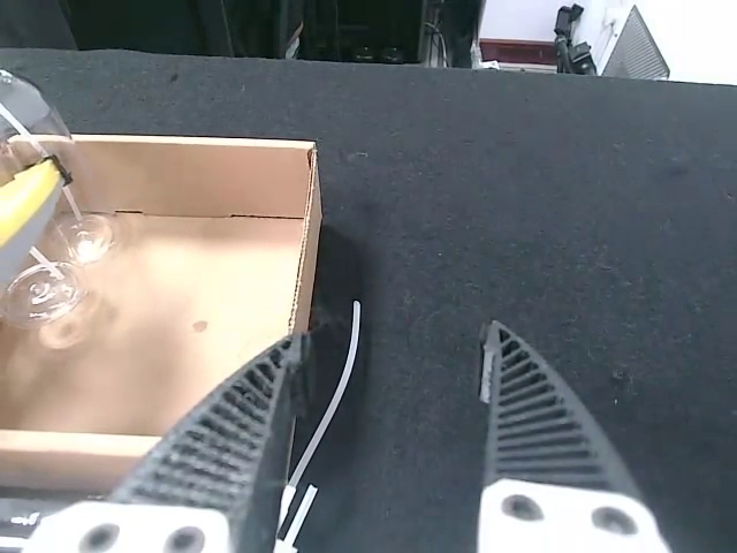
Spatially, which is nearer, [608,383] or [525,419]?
[525,419]

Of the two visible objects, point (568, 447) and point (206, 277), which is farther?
point (206, 277)

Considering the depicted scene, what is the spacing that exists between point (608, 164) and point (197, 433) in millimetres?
381

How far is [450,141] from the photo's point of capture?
0.41 meters

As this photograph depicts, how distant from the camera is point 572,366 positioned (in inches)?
11.39

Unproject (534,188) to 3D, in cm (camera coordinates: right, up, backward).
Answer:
(12.4, 5.8, -37.5)

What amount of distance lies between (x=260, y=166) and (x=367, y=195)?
81 mm

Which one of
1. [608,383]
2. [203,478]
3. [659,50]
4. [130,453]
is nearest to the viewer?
[203,478]

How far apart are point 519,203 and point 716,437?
180 mm

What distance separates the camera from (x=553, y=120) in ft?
1.39

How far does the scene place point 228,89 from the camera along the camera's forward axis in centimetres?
45.7

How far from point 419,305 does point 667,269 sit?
6.38 inches

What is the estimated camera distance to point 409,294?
1.041 feet

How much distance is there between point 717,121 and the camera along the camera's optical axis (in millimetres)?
424

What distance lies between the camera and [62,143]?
0.860ft

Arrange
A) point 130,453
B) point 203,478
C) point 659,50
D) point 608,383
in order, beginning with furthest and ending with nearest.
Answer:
point 659,50
point 608,383
point 130,453
point 203,478

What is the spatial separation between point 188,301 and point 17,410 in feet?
0.34

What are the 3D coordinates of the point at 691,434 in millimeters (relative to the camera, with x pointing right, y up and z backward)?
(168, -84, -266)

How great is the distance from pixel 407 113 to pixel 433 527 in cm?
30.9

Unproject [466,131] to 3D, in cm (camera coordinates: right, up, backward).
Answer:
(8.3, 10.8, -41.3)

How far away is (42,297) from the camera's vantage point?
0.28m

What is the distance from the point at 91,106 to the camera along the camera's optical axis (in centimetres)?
44.4

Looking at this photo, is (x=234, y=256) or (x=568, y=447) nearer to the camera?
(x=568, y=447)
